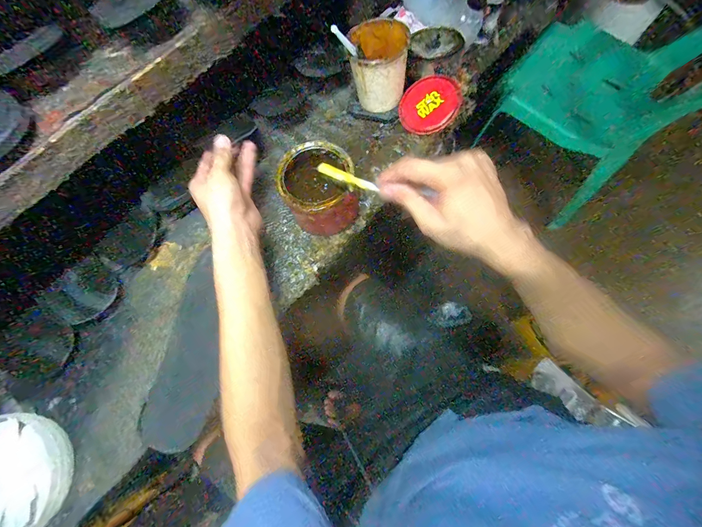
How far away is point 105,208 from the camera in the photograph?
467mm

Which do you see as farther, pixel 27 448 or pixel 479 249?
pixel 27 448

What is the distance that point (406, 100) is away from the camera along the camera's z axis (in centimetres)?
53.1

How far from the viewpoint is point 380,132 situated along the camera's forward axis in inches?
21.29

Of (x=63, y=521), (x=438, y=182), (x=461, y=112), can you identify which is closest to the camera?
(x=438, y=182)

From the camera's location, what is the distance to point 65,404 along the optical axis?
0.44m

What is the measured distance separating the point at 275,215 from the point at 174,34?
0.29 m

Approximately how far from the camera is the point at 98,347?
46.5 cm

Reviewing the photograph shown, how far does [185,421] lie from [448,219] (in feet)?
1.48

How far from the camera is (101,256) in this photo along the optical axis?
1.534 feet

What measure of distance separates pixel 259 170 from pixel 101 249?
25.7cm

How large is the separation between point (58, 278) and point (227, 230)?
0.937 ft

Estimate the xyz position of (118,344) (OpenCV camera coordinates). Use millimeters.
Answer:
(-341, 118, 469)

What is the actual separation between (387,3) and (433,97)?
1.055ft

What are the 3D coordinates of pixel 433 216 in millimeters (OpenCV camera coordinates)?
(80, -45, 306)

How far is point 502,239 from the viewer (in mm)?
298

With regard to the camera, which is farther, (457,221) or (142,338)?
(142,338)

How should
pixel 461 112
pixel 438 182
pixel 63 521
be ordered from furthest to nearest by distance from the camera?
pixel 461 112 > pixel 63 521 > pixel 438 182

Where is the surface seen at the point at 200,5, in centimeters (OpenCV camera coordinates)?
(-21.6, -37.2, 46.0)

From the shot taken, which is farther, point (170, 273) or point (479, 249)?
point (170, 273)

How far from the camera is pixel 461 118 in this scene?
1.850 ft

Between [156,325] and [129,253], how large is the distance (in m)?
0.12

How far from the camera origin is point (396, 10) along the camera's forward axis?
2.141ft
